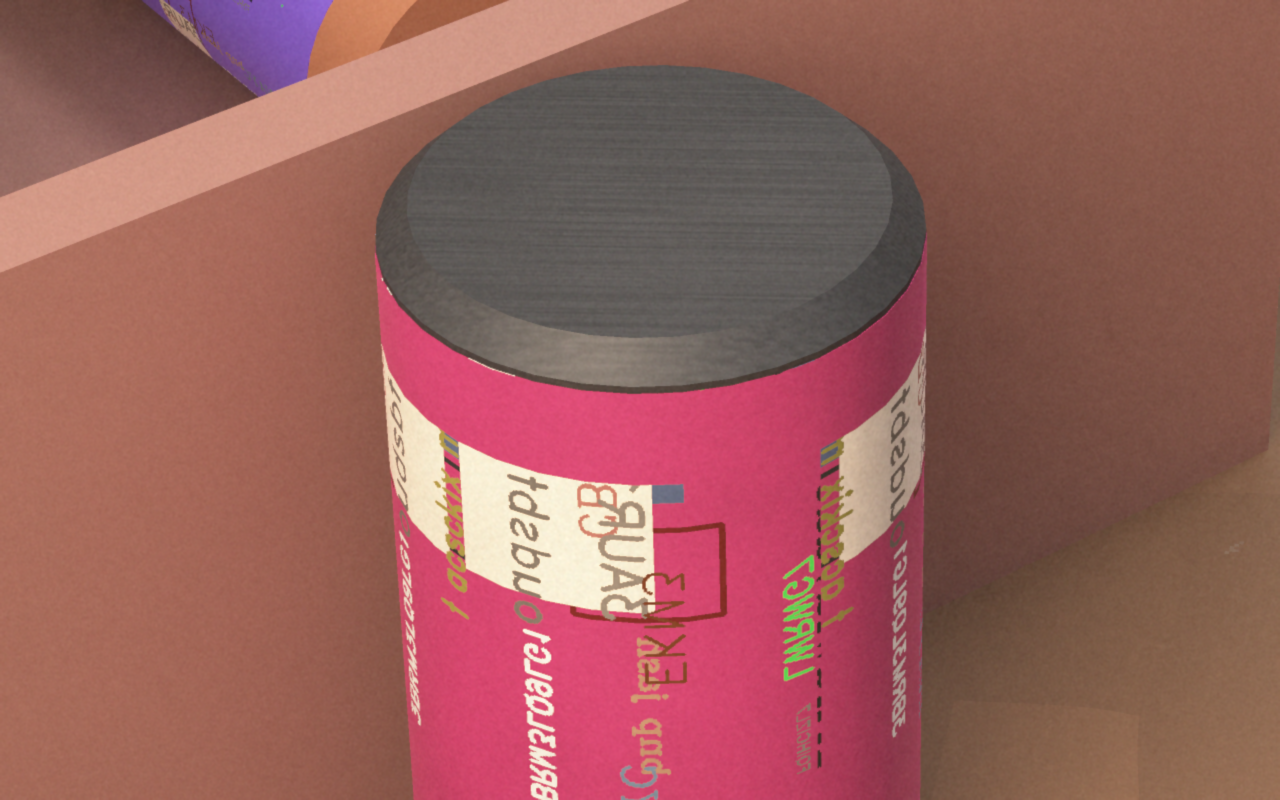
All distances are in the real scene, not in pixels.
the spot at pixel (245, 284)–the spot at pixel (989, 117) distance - 0.119 meters
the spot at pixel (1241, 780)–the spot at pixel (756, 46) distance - 0.129 meters
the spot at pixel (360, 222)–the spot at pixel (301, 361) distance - 0.020 meters
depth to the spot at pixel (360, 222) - 0.594 meters
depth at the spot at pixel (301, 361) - 0.600 meters
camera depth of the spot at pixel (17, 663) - 0.596 meters
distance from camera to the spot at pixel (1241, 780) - 0.667 meters
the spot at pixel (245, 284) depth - 0.588 meters
